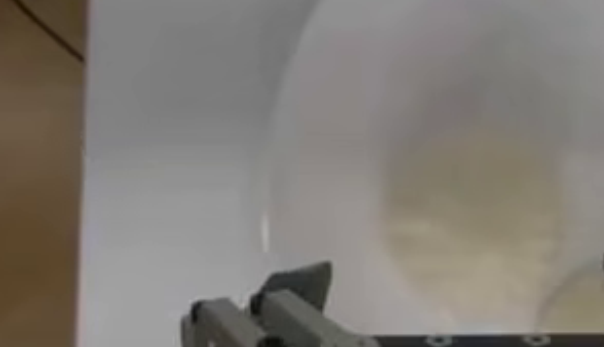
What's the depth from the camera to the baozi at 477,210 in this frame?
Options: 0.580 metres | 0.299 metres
0.299 metres
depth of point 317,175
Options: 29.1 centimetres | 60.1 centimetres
29.1 centimetres
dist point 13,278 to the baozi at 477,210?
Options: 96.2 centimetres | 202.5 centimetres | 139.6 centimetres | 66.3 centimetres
96.2 centimetres
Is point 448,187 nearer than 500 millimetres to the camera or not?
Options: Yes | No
Yes
